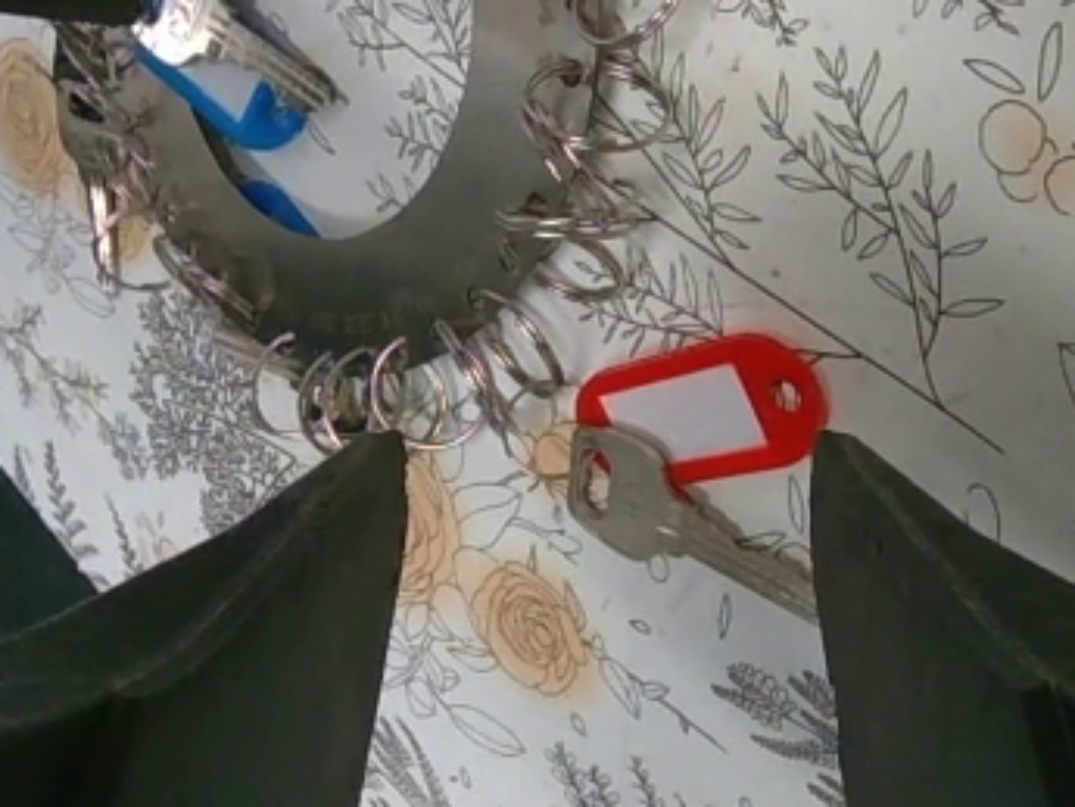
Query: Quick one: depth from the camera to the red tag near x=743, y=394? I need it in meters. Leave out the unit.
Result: 0.191
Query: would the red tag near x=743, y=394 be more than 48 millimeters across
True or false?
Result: false
